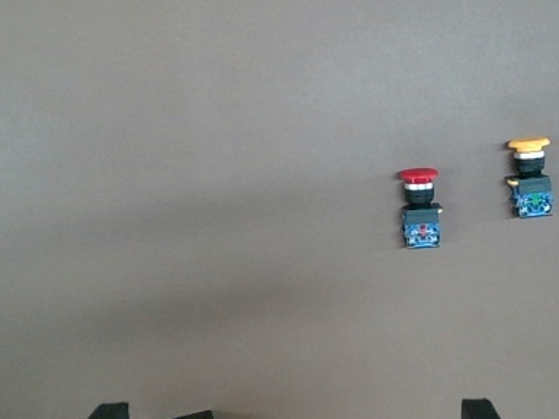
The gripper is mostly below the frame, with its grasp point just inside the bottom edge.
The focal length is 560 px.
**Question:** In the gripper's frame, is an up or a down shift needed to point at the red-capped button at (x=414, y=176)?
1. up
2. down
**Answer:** 1

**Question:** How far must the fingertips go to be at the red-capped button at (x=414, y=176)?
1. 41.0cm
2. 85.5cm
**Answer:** 1

